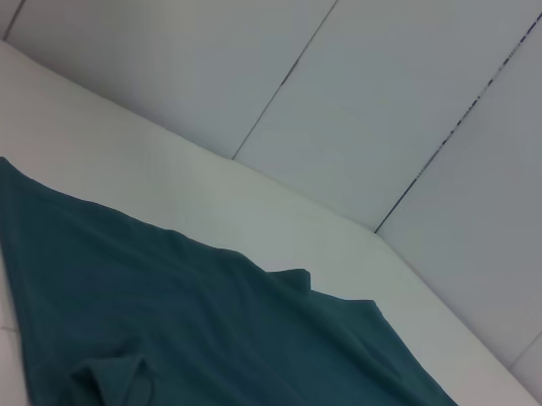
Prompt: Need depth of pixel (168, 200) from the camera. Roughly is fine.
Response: 687 millimetres

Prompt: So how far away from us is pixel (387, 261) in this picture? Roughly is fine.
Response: 1110 millimetres

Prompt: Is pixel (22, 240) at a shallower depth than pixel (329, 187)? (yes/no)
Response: yes

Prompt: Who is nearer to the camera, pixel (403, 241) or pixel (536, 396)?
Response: pixel (536, 396)

